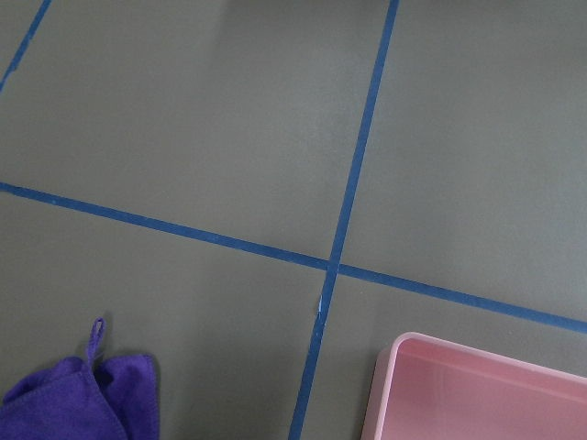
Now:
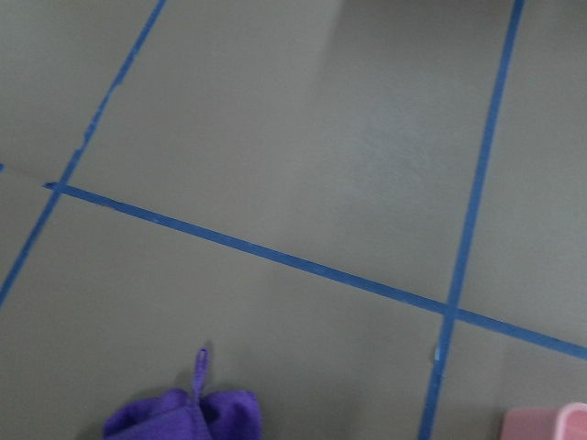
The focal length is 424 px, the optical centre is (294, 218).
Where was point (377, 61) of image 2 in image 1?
[267, 38]
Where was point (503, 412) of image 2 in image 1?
[376, 352]
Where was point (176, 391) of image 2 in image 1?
[71, 359]
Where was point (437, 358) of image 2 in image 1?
[319, 310]
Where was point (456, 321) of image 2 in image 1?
[337, 275]
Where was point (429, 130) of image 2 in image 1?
[315, 101]
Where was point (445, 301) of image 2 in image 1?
[328, 258]
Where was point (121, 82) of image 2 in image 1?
[16, 69]
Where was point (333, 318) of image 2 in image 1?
[225, 281]
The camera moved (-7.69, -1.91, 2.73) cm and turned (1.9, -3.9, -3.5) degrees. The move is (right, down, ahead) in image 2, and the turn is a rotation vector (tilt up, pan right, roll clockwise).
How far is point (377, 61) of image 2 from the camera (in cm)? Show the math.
In image 1: (267, 38)
Lens distortion: small
With the camera's turn undone = (267, 38) rotated by (-1.9, 3.9, 3.5) degrees = (306, 54)
Disparity in x = 306 - 377 = -71 px
Pixels from centre = 306 - 294 = 12 px
Depth = (focal length * move right - pixels from centre * move ahead) / disparity = (424 * (-7.69) - 12 * 2.73) / (-71) = (-3260.56 - 32.76) / (-71) = -3293.32 / (-71) = 46.4 cm
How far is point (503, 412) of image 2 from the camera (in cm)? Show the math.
In image 1: (376, 352)
Lens distortion: small
With the camera's turn undone = (376, 352) rotated by (-1.9, 3.9, 3.5) degrees = (398, 376)
Disparity in x = 398 - 503 = -105 px
Pixels from centre = 398 - 294 = 104 px
Depth = (focal length * move right - pixels from centre * move ahead) / disparity = (424 * (-7.69) - 104 * 2.73) / (-105) = (-3260.56 - 283.92) / (-105) = -3544.48 / (-105) = 33.8 cm
